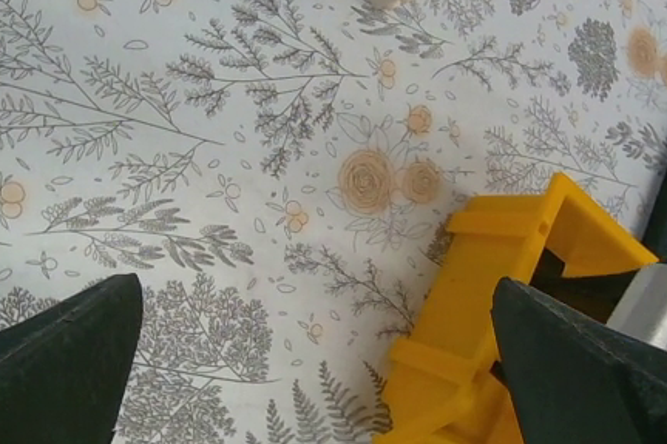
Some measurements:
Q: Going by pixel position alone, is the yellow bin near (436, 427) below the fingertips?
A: Yes.
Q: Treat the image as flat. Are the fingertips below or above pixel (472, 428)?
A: Above.
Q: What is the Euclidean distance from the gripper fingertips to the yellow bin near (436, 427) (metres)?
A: 0.207m.
